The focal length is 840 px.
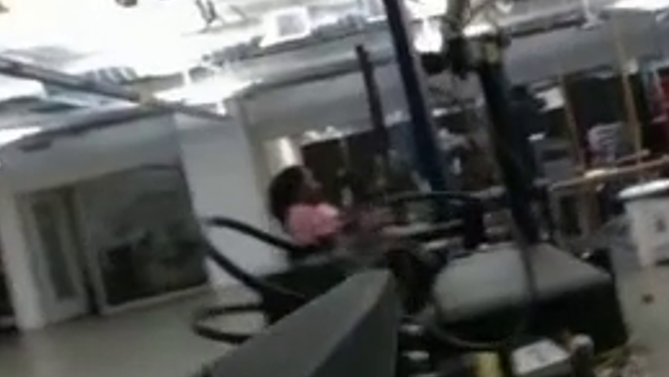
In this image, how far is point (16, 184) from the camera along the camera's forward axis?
555.8 cm

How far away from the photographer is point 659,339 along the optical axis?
4.085 m

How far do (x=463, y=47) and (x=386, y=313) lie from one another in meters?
1.201

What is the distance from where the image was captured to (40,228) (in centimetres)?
555.9

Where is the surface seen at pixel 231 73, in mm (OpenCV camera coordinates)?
(-597, -706, 5369)

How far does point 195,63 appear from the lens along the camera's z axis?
5.352m

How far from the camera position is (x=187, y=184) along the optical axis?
545.5 cm

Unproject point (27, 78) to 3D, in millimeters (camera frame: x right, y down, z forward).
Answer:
(-1749, -650, 5380)

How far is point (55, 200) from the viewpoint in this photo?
218.23 inches

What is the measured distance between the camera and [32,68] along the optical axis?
5205 mm

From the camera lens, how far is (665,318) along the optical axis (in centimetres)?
441.5

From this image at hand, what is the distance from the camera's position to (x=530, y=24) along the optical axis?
16.718 ft

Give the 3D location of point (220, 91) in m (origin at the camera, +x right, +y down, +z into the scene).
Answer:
(-0.660, -0.597, 5.396)
